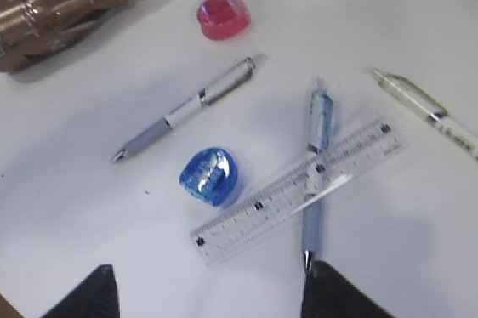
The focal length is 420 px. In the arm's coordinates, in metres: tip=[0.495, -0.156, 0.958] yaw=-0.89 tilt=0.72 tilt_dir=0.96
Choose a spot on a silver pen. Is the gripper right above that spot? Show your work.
Silver pen: pixel (241, 71)
Where the gripper would land: (262, 286)
Offset right in the image ~ -0.011 m
Offset up in the image ~ 0.166 m
Image right, in the arm's axes = (cos(yaw), sin(yaw)) = (cos(-0.89), sin(-0.89)) = (0.629, -0.777)
Image up, in the arm's axes = (-sin(yaw), cos(yaw)) = (0.777, 0.629)
Move = offset right * image right + offset up * image up = -0.011 * (0.629, -0.777) + 0.166 * (0.777, 0.629) = (0.122, 0.113) m
Target = tip + move = (0.495, -0.156) + (0.122, 0.113) = (0.617, -0.043) m
Length of the move = sqrt(0.122**2 + 0.113**2) = 0.166 m
Lined up (within 0.02 m)? 0.166 >= 0.02, so no
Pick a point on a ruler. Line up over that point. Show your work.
Ruler: pixel (225, 236)
Where the gripper would land: (262, 286)
Offset right in the image ~ -0.025 m
Offset up in the image ~ 0.034 m
Image right, in the arm's axes = (cos(yaw), sin(yaw)) = (cos(-0.89), sin(-0.89)) = (0.629, -0.777)
Image up, in the arm's axes = (-sin(yaw), cos(yaw)) = (0.777, 0.629)
Move = offset right * image right + offset up * image up = -0.025 * (0.629, -0.777) + 0.034 * (0.777, 0.629) = (0.011, 0.041) m
Target = tip + move = (0.495, -0.156) + (0.011, 0.041) = (0.506, -0.115) m
Length of the move = sqrt(0.011**2 + 0.041**2) = 0.042 m
Lined up before moving (within 0.02 m)? 0.042 >= 0.02, so no
